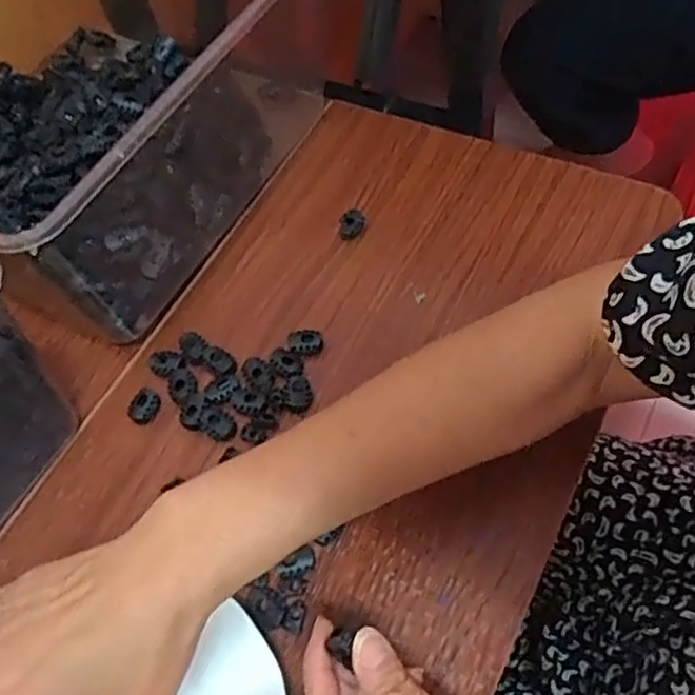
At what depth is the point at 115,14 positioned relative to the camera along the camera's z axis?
64.4cm

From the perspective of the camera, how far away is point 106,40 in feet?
2.034

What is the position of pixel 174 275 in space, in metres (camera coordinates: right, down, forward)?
(-0.113, -0.047, 0.459)

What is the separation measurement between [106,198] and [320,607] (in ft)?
0.962

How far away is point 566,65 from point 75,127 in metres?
0.459

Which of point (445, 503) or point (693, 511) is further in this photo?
point (693, 511)

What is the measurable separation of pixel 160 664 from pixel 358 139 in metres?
0.396

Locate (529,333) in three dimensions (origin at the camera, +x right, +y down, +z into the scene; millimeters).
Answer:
(85, -7, 323)

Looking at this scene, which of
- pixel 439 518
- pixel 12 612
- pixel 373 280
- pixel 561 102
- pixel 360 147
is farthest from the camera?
pixel 561 102

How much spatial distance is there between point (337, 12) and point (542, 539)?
44.6 cm

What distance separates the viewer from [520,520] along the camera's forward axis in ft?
1.258

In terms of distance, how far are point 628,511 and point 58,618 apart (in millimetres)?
359

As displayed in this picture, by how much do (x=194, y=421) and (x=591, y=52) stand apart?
1.682ft

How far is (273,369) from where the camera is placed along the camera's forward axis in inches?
17.32

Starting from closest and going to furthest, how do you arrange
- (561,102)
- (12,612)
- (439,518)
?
(12,612) → (439,518) → (561,102)

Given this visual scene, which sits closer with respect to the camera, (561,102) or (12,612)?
(12,612)

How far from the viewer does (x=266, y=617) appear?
1.190ft

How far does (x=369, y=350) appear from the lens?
0.447 metres

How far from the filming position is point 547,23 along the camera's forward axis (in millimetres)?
653

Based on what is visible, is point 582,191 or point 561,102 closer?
point 582,191

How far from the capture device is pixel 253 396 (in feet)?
1.419

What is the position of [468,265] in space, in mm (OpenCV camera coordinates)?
(81, -55, 469)

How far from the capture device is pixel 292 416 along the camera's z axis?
425mm
